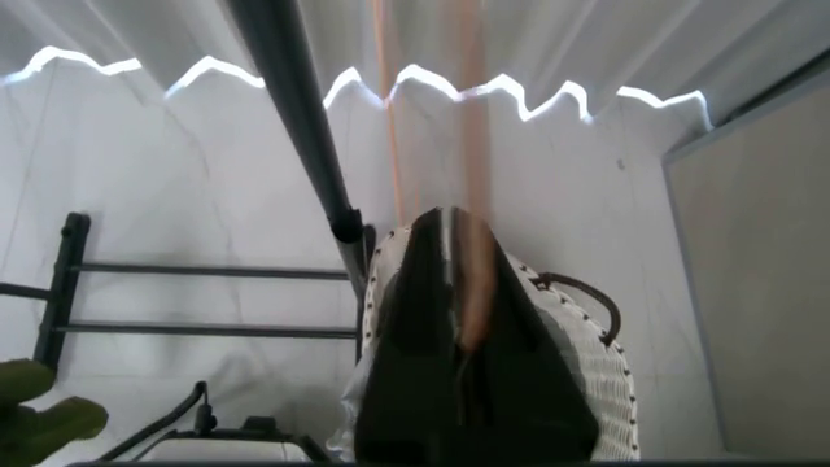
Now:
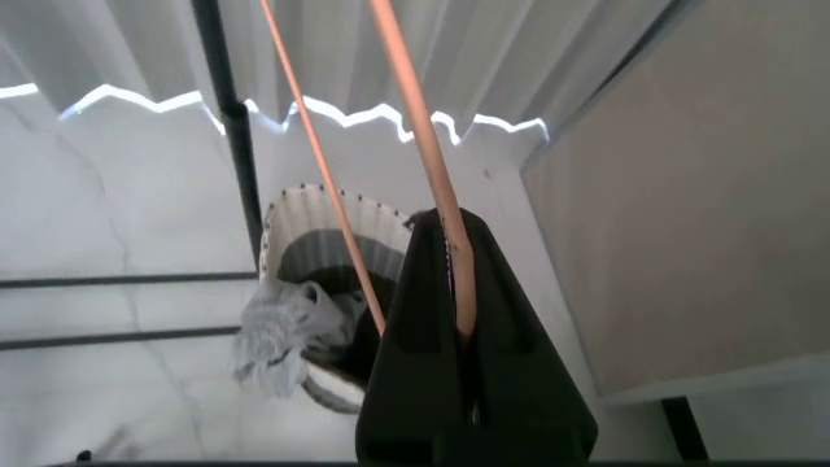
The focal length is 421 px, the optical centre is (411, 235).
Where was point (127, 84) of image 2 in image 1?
[228, 57]
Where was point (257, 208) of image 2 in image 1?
[363, 277]
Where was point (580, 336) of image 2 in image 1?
[711, 374]
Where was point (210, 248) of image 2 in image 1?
[309, 241]
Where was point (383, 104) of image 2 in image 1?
[503, 75]
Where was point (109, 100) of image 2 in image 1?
[212, 72]
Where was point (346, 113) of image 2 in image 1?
[459, 88]
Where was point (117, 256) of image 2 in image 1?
[221, 244]
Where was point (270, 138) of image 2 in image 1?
[371, 114]
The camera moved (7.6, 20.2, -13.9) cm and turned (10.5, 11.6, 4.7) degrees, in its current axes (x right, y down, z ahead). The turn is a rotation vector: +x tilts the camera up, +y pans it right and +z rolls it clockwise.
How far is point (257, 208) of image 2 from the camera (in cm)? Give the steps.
Match in image 1: (363, 277)
Lens distortion: small
With the camera's turn undone = (363, 277) rotated by (-10.5, -11.6, -4.7) degrees = (277, 369)
Parallax in y = 369 - 208 = 161 px
Pixels from centre = 369 - 235 = 134 px
Depth = (focal length · move down - pixels from centre · move ahead) / parallax = (421 · 20.2 - 134 · (-13.9)) / 161 = (8504.2 - (-1862.6)) / 161 = 10366.8 / 161 = 64.4 cm
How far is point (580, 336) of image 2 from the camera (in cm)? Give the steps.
Match in image 1: (711, 374)
Lens distortion: small
With the camera's turn undone = (711, 374) rotated by (-10.5, -11.6, -4.7) degrees = (625, 422)
Parallax in y = 422 - 336 = 86 px
Pixels from centre = 422 - 235 = 187 px
Depth = (focal length · move down - pixels from centre · move ahead) / parallax = (421 · 20.2 - 187 · (-13.9)) / 86 = (8504.2 - (-2599.3)) / 86 = 11103.5 / 86 = 129.1 cm
